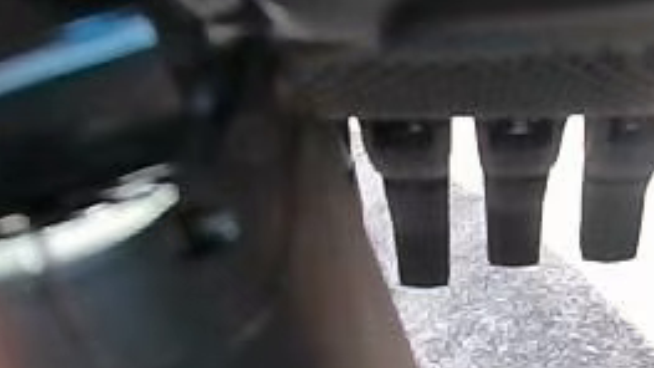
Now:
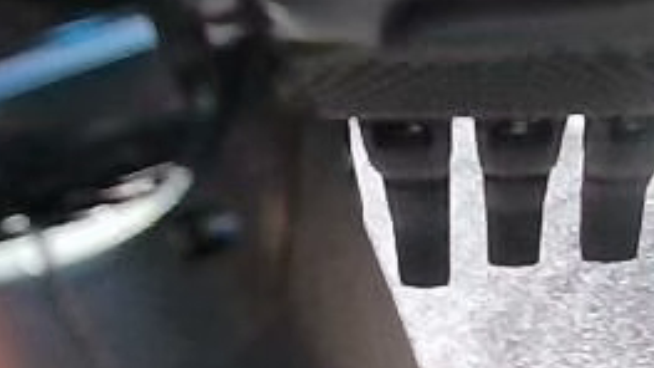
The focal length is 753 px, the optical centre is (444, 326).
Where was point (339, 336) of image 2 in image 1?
on the gripper
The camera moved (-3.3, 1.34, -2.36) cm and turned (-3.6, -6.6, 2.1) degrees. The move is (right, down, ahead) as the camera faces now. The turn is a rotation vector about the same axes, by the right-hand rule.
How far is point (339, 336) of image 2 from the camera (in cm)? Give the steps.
Same point in image 1: it moves with the camera, so can't triangulate
Depth ≈ 7.4 cm
